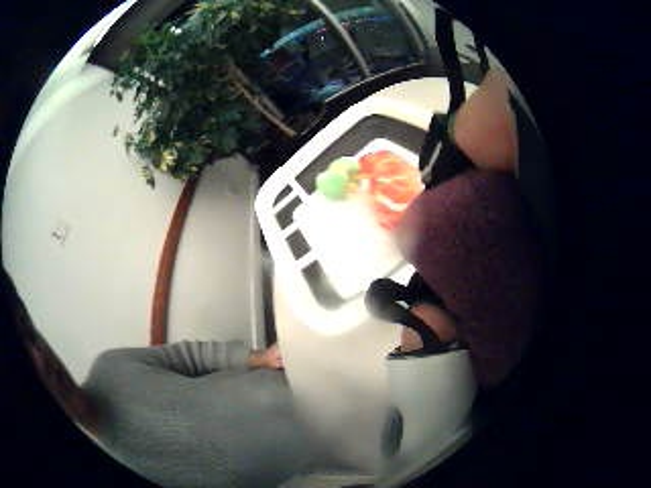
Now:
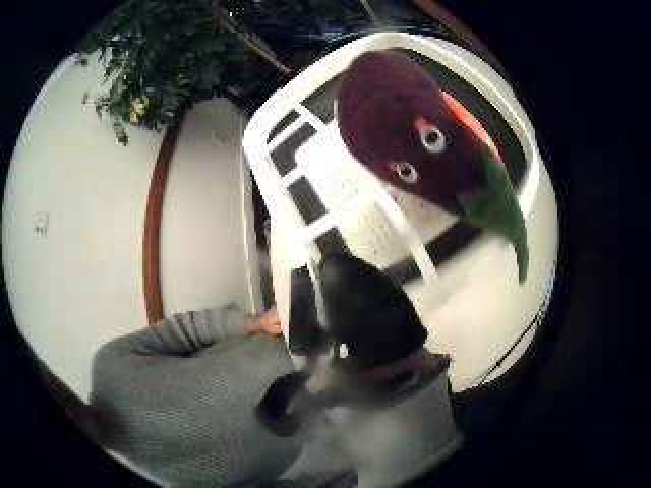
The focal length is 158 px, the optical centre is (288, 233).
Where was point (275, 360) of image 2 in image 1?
[275, 393]
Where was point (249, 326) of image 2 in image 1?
[251, 360]
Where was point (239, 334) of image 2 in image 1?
[241, 367]
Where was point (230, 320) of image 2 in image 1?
[234, 353]
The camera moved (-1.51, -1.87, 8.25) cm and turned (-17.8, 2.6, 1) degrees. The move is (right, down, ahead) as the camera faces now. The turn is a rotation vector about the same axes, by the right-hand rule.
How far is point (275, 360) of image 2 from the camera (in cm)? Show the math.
Same point in image 1: (275, 393)
Lens distortion: too large to triangulate
Depth ~ 31.3 cm
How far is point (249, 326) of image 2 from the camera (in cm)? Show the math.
Same point in image 1: (251, 360)
Lens distortion: too large to triangulate
Depth ~ 40.9 cm
